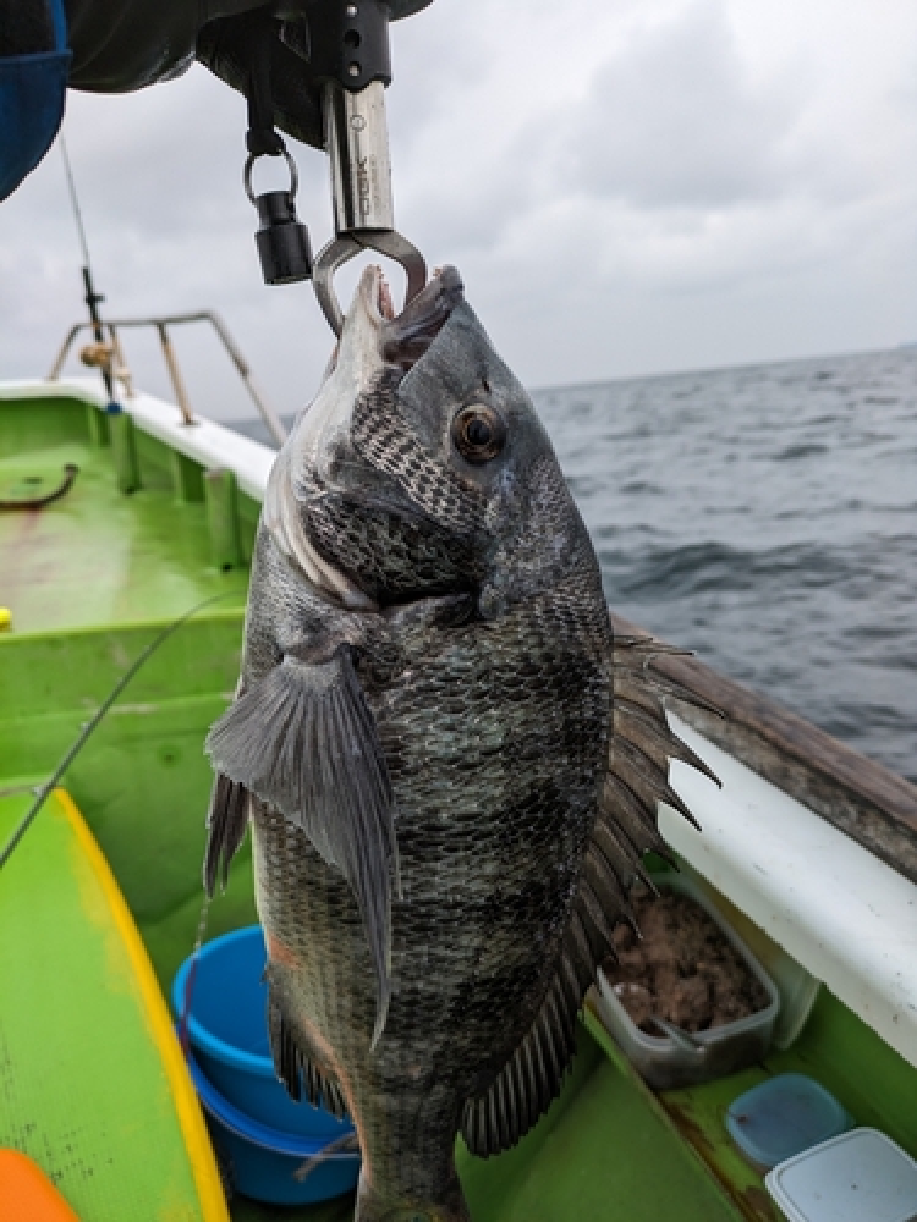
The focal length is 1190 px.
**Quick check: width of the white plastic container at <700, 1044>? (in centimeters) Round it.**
~20 centimeters

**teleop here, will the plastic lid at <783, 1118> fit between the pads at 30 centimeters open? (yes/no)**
yes

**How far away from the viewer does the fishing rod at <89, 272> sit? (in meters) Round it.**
~3.52 meters

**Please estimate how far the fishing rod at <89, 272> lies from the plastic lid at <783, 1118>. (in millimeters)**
~3066 millimeters

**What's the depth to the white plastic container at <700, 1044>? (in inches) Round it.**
~54 inches

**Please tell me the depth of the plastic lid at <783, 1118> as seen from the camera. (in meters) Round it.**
~1.33 meters

